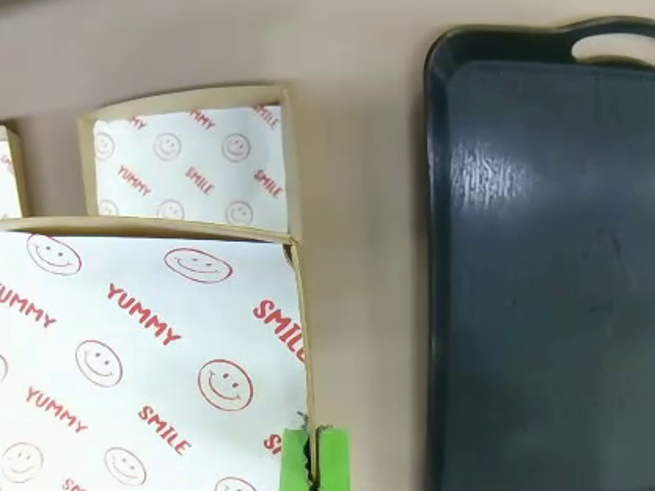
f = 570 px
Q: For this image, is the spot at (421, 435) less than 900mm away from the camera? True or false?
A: True
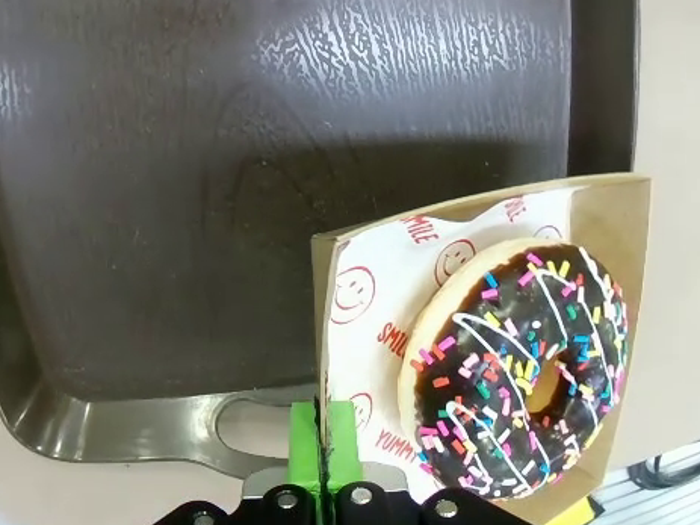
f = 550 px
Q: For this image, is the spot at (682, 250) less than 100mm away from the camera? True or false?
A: False
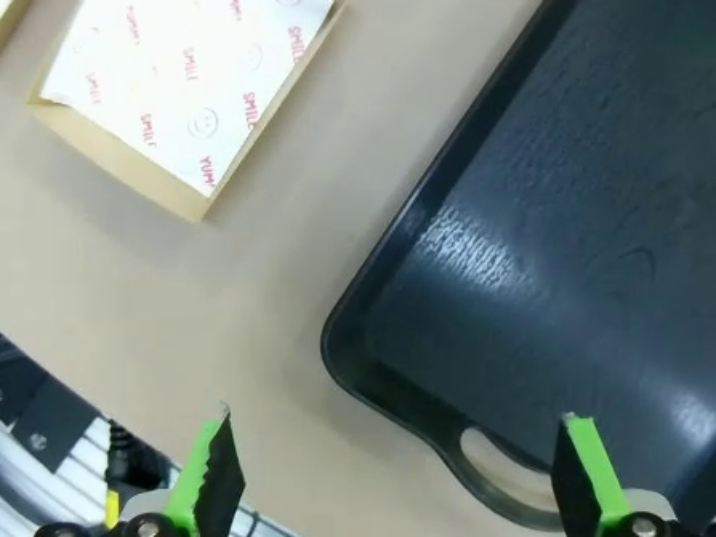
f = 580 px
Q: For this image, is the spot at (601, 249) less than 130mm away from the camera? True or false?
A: False
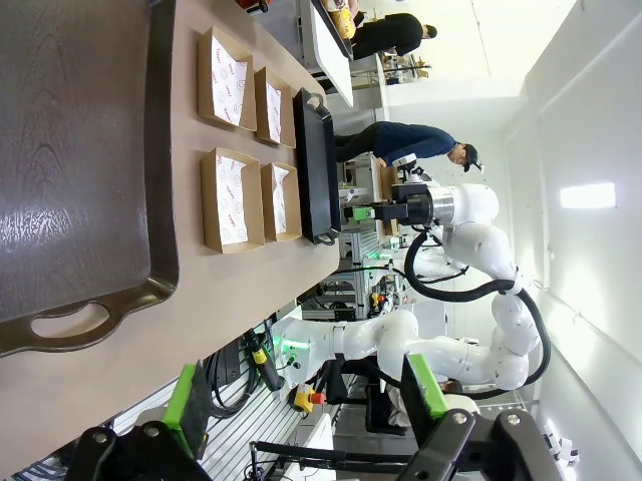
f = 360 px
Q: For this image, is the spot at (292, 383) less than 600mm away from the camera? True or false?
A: False
